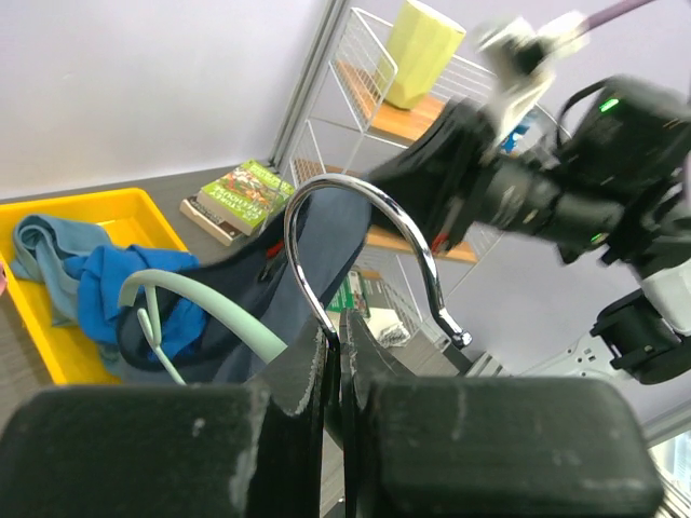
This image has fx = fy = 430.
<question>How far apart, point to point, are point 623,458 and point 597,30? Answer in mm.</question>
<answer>809mm</answer>
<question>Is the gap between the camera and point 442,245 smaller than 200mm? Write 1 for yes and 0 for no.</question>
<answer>0</answer>
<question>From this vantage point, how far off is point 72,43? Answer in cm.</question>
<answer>61.7cm</answer>
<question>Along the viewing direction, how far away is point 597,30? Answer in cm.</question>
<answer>64.8cm</answer>
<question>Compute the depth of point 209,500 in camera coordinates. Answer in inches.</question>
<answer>1.1in</answer>
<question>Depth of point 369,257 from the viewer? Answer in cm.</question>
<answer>95.9cm</answer>
